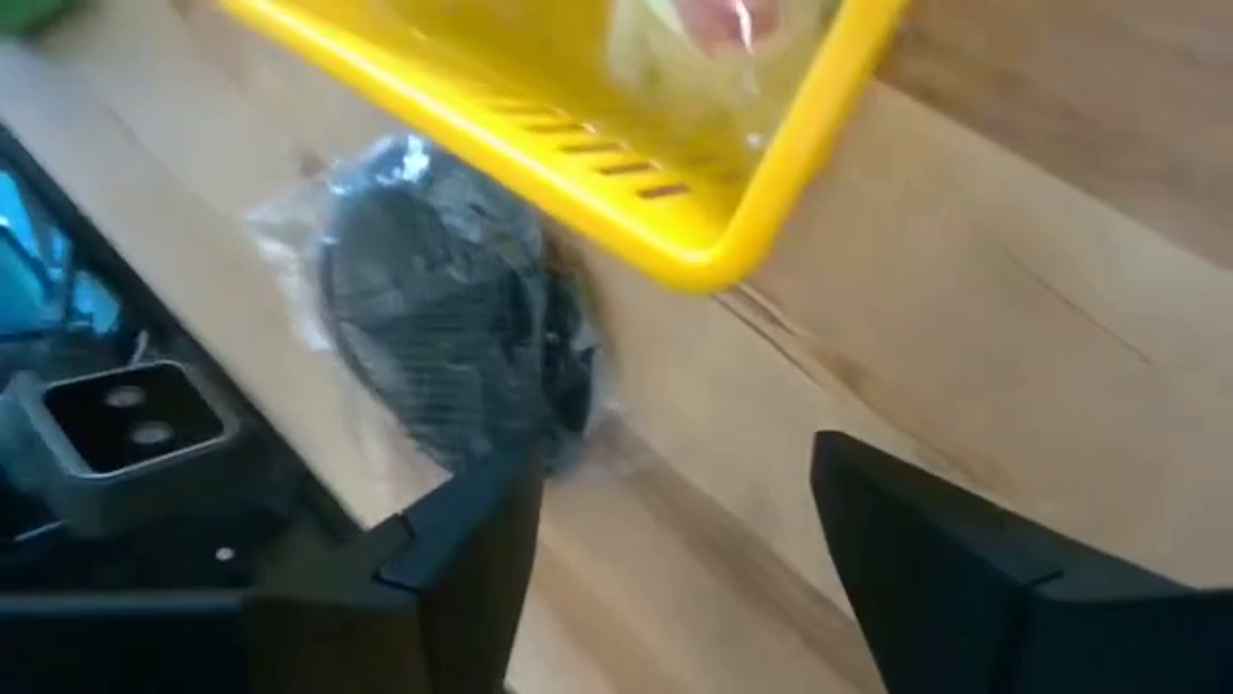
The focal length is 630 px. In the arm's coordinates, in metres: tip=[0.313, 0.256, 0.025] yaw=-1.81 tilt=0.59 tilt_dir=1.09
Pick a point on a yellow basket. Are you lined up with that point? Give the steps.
Yellow basket: pixel (636, 184)
Where the gripper would land: (750, 410)
Gap right in the image ≈ -0.002 m
Gap up in the image ≈ 0.045 m
Image right, in the arm's axes = (cos(yaw), sin(yaw)) = (cos(-1.81), sin(-1.81)) = (-0.237, -0.972)
Image up, in the arm's axes = (-sin(yaw), cos(yaw)) = (0.972, -0.237)
Move = gap right × image right + gap up × image up = -0.002 × (-0.237, -0.972) + 0.045 × (0.972, -0.237) = (0.044, -0.009) m
New position = tip + move = (0.313, 0.256) + (0.044, -0.009) = (0.357, 0.247) m
Length of the move = √(0.044² + (-0.009)²) = 0.045 m
Lined up (within 0.02 m)? 0.045 ≥ 0.02, so no
